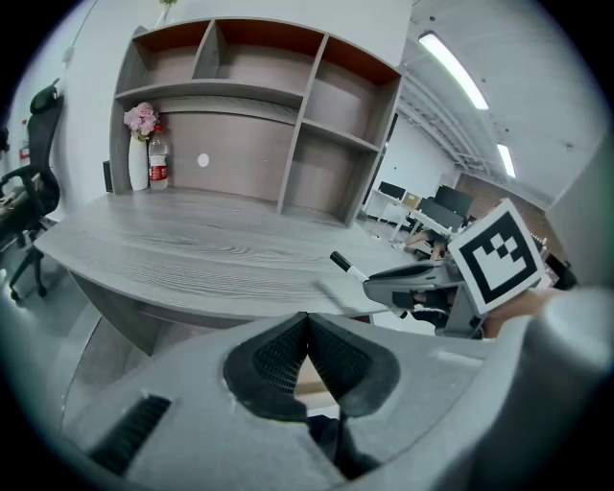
Could you check which is nearer to the camera, point <388, 242> or point <407, 284>? Format: JSON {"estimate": "point <407, 284>"}
How far off is point <326, 110> from whoever took this picture (millimeters)? Format: JSON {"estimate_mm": 378}
Report the depth value at point <419, 171>. Measure in millimeters. Format: JSON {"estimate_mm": 3114}
